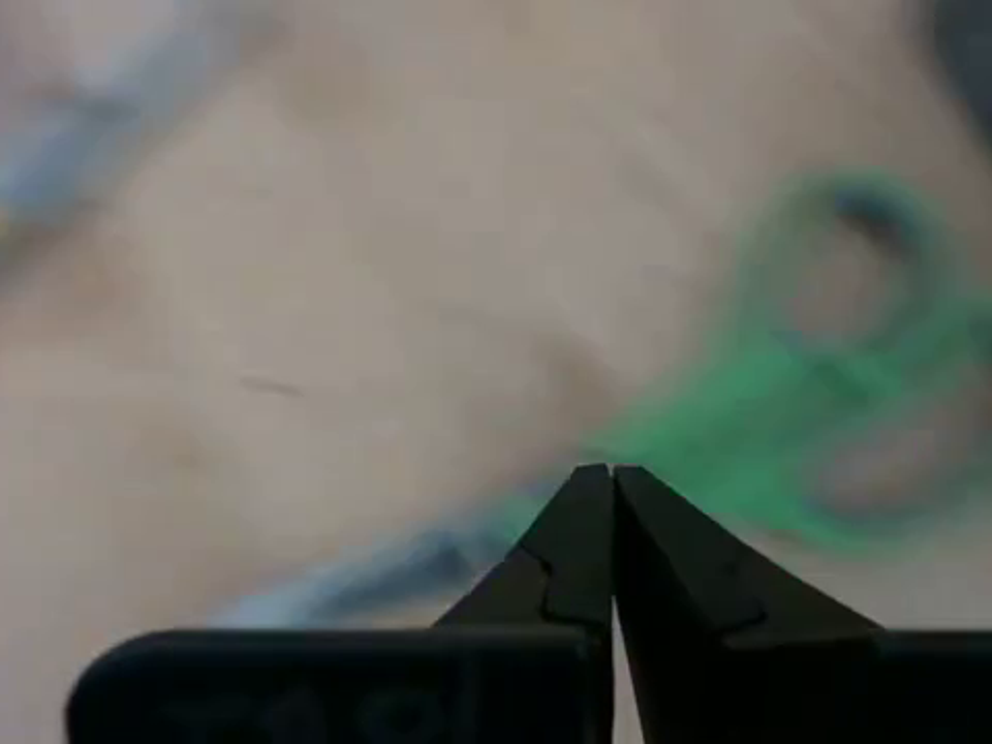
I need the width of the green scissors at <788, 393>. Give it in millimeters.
About 64 mm across.
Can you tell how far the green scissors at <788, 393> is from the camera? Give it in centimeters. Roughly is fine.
It's roughly 14 cm from the lens.
